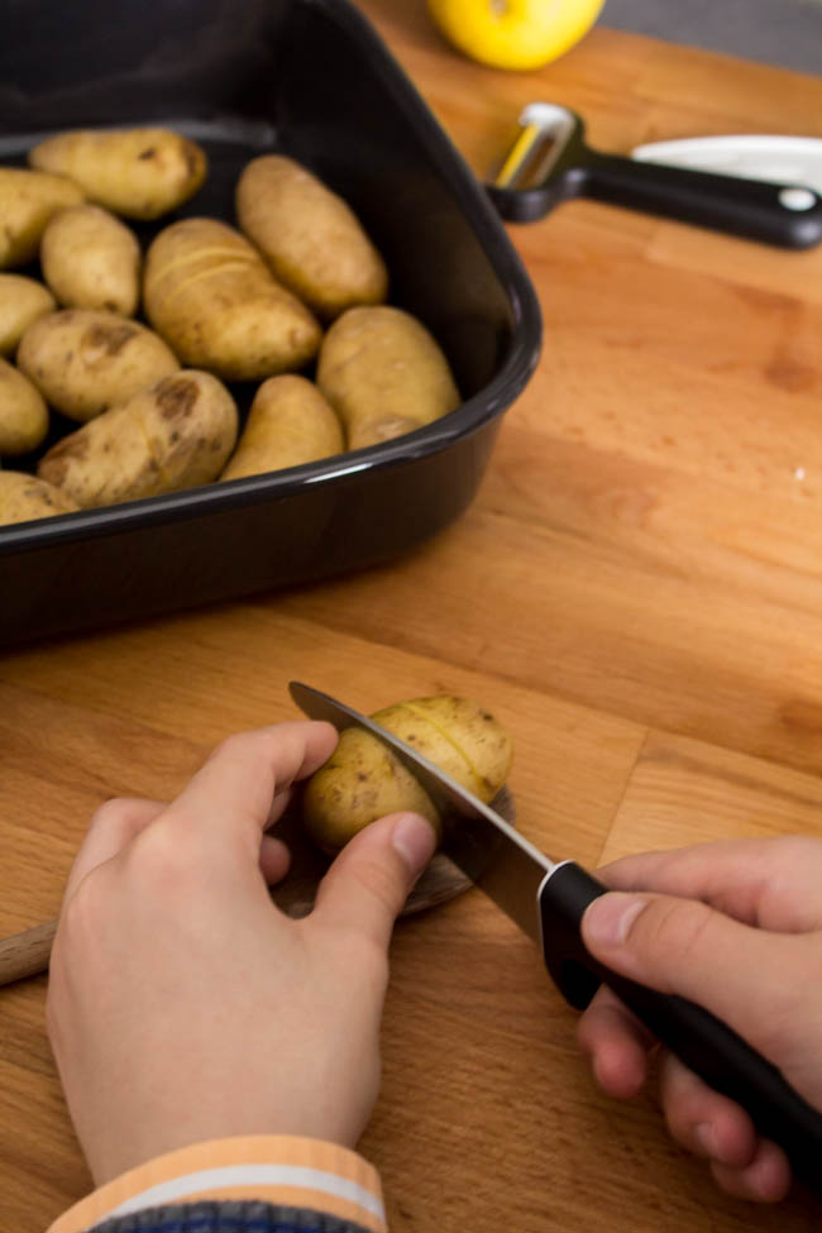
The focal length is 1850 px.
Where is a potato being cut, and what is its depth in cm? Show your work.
Location: (388, 780)
Edges: (302, 811), (500, 725)
Size in the image = sqrt((500 - 302)^2 + (811 - 725)^2) = 216 px
Actual size: about 6.8 cm
Distance from the camera = focal length * actual size / size in the image = 1850 * 6.8 / 216 = 58.2 cm
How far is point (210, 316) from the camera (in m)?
0.733
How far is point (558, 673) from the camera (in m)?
0.672
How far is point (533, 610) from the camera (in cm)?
69.6
